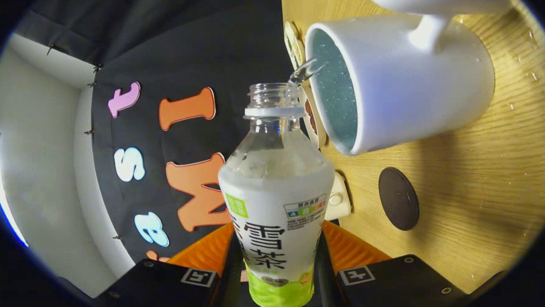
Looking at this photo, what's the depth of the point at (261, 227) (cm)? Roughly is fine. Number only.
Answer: 9
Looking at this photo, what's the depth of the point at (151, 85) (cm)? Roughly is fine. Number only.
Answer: 87
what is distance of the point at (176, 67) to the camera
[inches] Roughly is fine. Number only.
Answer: 34
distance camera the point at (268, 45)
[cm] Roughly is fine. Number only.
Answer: 80
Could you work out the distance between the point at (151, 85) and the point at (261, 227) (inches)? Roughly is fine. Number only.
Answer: 43
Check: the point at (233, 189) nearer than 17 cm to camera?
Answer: Yes
